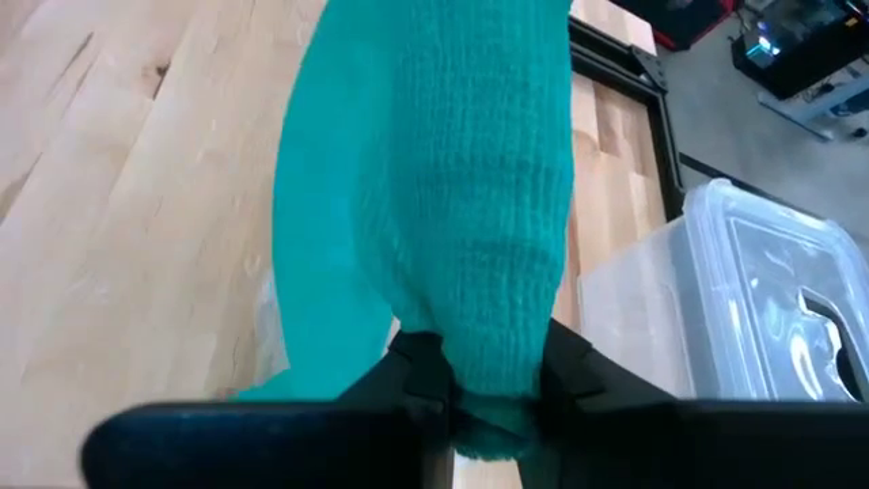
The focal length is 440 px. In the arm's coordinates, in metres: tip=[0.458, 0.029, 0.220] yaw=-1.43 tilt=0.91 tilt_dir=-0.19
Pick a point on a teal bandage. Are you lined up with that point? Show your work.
Teal bandage: pixel (435, 204)
Spot straight below the gripper: (476, 315)
Error right in the picture ≈ -0.025 m
Error up in the picture ≈ 0.008 m
Picture right, in the arm's axes = (cos(yaw), sin(yaw)) = (cos(-1.43), sin(-1.43)) = (0.140, -0.990)
Picture up, in the arm's axes = (-sin(yaw), cos(yaw)) = (0.990, 0.140)
Move = error right × picture right + error up × picture up = -0.025 × (0.140, -0.990) + 0.008 × (0.990, 0.140) = (0.004, 0.026) m
New position = tip + move = (0.458, 0.029) + (0.004, 0.026) = (0.462, 0.055) m
Length of the move = √(0.004² + 0.026²) = 0.026 m
Lined up (within 0.02 m)? 0.026 ≥ 0.02, so no
